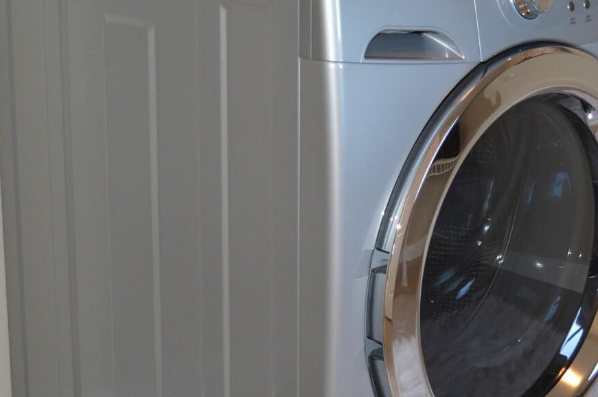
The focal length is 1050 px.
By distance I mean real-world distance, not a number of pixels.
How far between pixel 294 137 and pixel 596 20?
0.48 meters

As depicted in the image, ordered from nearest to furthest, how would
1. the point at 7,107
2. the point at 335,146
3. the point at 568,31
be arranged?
the point at 335,146 < the point at 568,31 < the point at 7,107

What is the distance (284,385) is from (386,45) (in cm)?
41

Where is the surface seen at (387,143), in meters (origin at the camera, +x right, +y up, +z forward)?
(0.10, 0.06, 1.15)

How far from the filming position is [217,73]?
48.4 inches

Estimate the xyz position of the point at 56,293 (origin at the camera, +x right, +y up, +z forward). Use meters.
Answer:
(-0.35, -0.14, 1.57)

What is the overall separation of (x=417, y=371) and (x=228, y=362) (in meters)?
0.24

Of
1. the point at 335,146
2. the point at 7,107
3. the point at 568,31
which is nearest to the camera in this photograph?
the point at 335,146

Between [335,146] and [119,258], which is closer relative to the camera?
[335,146]

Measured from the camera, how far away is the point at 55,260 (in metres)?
1.55

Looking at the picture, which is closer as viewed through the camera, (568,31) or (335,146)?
(335,146)

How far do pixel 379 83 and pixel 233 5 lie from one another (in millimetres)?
197

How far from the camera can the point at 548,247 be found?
1.46 metres

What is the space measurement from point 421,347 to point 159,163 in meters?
0.40

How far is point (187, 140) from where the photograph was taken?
1291 millimetres

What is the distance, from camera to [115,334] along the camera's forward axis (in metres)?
1.47

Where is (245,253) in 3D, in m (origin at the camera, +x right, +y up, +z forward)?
(-0.06, -0.06, 1.25)

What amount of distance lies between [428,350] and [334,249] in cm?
26

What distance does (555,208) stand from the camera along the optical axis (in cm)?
144

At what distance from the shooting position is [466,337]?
138cm

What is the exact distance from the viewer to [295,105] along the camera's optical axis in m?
1.13

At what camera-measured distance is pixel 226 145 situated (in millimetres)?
1241

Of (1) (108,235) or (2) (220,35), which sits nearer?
(2) (220,35)
